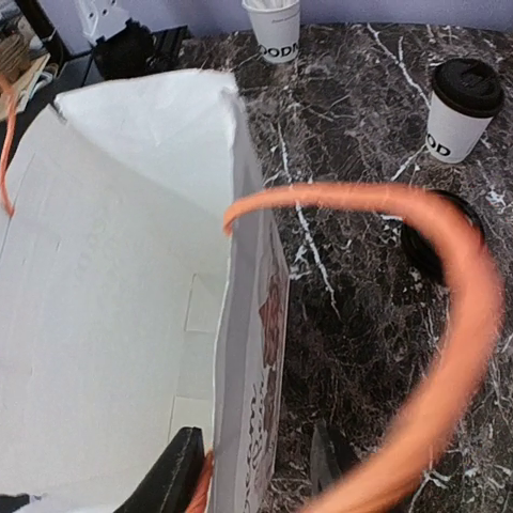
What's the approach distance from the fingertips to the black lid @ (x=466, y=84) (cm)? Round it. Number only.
31
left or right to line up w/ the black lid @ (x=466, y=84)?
right
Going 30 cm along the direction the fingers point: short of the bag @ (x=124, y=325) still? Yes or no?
no
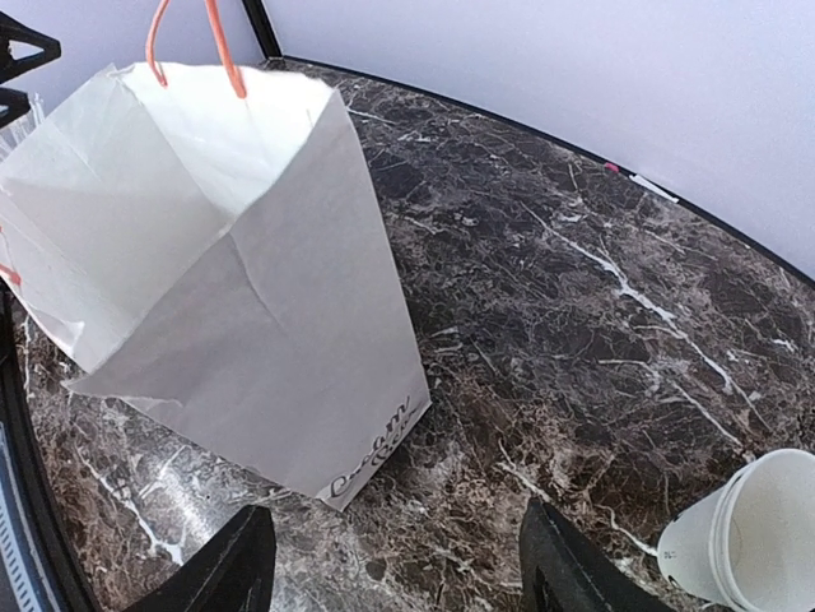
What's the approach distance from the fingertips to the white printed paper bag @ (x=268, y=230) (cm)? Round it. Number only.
5
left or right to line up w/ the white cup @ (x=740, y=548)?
right
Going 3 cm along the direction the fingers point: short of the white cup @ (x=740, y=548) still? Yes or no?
no
